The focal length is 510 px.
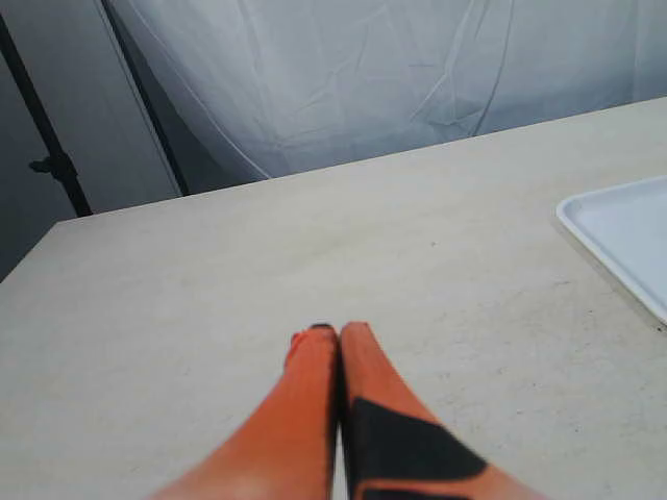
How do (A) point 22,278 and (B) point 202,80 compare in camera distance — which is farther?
(B) point 202,80

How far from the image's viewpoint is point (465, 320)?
1.322 ft

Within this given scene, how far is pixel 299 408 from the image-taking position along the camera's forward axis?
80 millimetres

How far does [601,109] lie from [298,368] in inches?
29.96

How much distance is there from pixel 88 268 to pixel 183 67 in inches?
12.37

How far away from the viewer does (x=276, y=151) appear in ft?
2.60

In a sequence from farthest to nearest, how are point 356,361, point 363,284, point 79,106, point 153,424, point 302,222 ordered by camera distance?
point 79,106, point 302,222, point 363,284, point 153,424, point 356,361

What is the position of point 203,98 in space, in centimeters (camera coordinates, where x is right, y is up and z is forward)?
(-18.8, 18.9, 75.8)

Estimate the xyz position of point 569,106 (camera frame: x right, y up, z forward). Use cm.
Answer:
(35.5, 18.0, 77.3)

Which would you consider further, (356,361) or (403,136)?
(403,136)

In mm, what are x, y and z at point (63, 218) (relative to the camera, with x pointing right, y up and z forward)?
(-529, 17, 1021)

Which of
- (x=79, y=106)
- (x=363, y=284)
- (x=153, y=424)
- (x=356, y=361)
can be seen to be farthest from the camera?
(x=79, y=106)

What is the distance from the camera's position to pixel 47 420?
400mm

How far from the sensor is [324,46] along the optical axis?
71.3 cm

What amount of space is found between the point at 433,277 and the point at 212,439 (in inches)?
8.87

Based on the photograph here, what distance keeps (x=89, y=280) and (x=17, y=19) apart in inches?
18.14

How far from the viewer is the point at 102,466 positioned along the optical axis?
35.2cm

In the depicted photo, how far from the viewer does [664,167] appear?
54.8 cm

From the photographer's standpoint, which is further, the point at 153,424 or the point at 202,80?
the point at 202,80

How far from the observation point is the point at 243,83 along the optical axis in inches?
29.05

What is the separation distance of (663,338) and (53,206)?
1020mm

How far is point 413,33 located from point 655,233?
1.358 feet

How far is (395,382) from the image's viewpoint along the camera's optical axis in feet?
0.29
